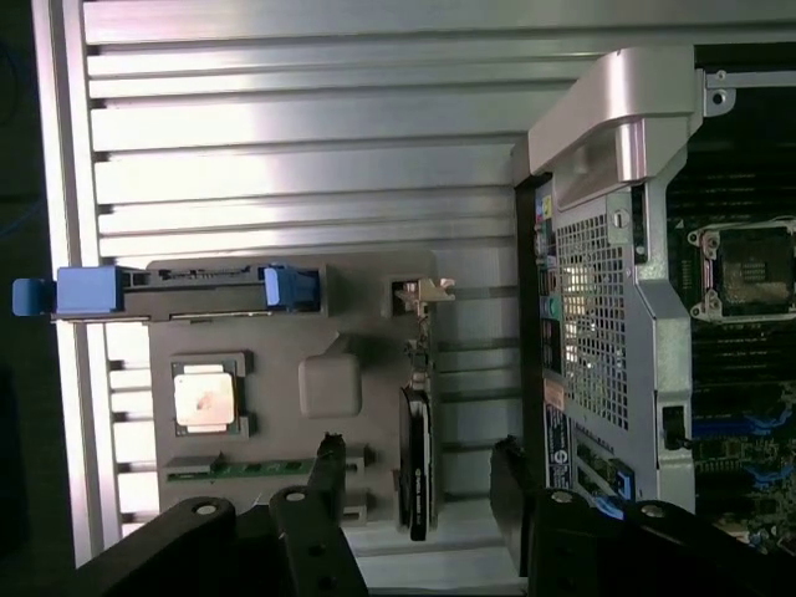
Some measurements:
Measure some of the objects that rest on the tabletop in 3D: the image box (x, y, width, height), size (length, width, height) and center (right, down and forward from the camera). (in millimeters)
- silver computer case: [512, 46, 193, 465], [226, 45, 170], [114, 3, 298] mm

